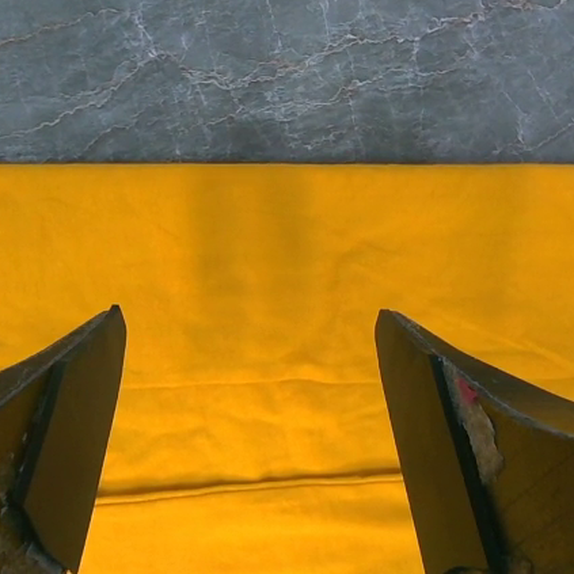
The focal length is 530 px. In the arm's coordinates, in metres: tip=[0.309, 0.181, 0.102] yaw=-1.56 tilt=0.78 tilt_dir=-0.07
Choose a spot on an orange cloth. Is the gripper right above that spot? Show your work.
Orange cloth: pixel (251, 276)
Where the gripper would land: (236, 281)
Error right in the picture: about 0.007 m
Error up in the picture: about 0.002 m
Picture right, in the arm's axes = (cos(yaw), sin(yaw)) = (cos(-1.56), sin(-1.56)) = (0.011, -1.000)
Picture up, in the arm's axes = (-sin(yaw), cos(yaw)) = (1.000, 0.011)
Move = error right * picture right + error up * picture up = 0.007 * (0.011, -1.000) + 0.002 * (1.000, 0.011) = (0.002, -0.007) m
Goal = tip + move = (0.309, 0.181) + (0.002, -0.007) = (0.311, 0.174) m
Length of the move = sqrt(0.002^2 + (-0.007)^2) = 0.007 m
Lined up (within 0.02 m)? 0.007 < 0.02, so yes
